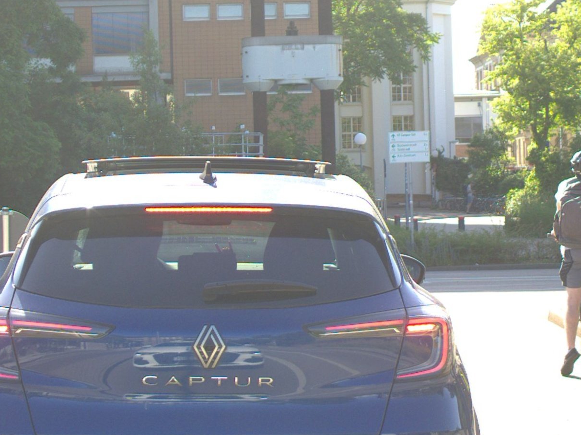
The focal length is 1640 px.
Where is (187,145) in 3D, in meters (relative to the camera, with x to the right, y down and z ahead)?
(-2.58, -1.80, 40.98)

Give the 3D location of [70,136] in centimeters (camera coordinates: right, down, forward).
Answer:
(-731, -267, 5450)

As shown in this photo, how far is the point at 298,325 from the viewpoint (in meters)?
4.95

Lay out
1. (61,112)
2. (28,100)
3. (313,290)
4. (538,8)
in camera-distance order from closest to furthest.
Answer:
(313,290)
(28,100)
(61,112)
(538,8)

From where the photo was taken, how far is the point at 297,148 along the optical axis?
2511 inches

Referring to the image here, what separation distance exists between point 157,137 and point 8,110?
12.5 metres

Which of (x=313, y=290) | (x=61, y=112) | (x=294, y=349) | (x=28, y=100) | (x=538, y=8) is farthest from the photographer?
(x=538, y=8)

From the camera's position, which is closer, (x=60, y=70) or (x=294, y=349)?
(x=294, y=349)

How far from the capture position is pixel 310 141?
221 ft

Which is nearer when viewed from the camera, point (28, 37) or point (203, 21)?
point (28, 37)

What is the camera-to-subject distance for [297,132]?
209 feet

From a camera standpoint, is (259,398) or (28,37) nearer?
(259,398)

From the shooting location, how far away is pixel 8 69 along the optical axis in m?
52.6

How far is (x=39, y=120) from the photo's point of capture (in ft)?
177

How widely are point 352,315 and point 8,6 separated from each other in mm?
50183

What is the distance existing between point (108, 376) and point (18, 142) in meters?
48.9

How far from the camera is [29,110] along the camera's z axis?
54.2 meters

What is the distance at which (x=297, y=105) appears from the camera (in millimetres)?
67364

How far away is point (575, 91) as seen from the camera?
75.9 meters

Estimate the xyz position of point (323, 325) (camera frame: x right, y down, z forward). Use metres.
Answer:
(0.10, 0.32, 4.95)

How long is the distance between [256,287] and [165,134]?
36.3 metres

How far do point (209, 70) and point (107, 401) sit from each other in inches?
2952

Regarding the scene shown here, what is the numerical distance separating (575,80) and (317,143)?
672 inches
